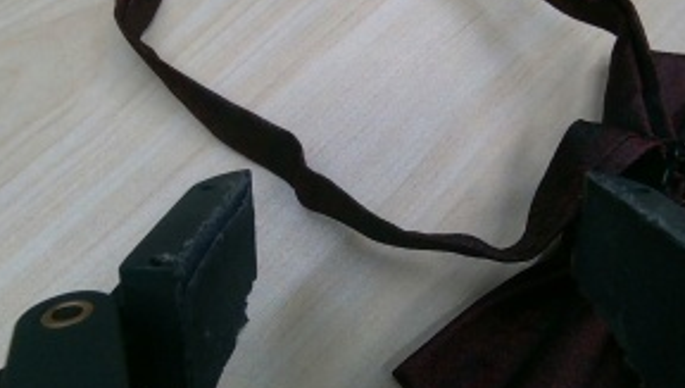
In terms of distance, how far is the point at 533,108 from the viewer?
14.3 centimetres

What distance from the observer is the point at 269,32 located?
0.156 metres

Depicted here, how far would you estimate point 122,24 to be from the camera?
0.155 metres

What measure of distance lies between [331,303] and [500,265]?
0.140 ft

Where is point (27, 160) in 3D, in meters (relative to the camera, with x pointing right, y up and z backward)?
(-0.085, 0.009, -0.144)

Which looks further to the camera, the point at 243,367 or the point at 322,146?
the point at 322,146

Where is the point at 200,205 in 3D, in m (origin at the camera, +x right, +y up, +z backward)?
(-0.024, -0.002, -0.088)

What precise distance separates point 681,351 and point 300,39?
0.126 metres

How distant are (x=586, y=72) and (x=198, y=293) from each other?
126 mm

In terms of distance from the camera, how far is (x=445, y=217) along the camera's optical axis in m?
0.132

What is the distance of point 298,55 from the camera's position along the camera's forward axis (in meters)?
0.153

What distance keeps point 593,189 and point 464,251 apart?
0.146 feet

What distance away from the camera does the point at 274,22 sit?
0.157 metres

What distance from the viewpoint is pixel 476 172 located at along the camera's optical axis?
0.136 metres

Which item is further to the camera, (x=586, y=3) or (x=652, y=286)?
(x=586, y=3)

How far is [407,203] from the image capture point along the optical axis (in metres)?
0.134

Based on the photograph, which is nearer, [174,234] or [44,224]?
[174,234]

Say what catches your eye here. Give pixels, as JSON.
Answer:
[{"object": "dark bow tie", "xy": [545, 355]}]
